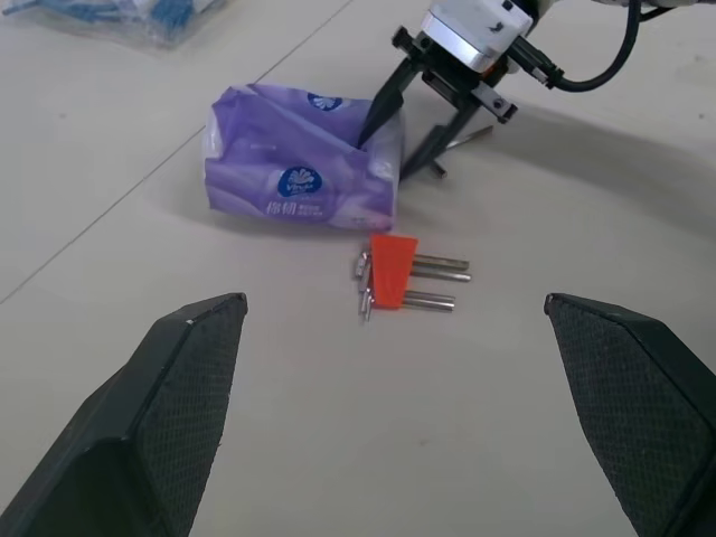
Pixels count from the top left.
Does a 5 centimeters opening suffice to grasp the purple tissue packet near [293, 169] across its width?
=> No.
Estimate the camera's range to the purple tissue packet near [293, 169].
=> 0.266 meters, roughly.
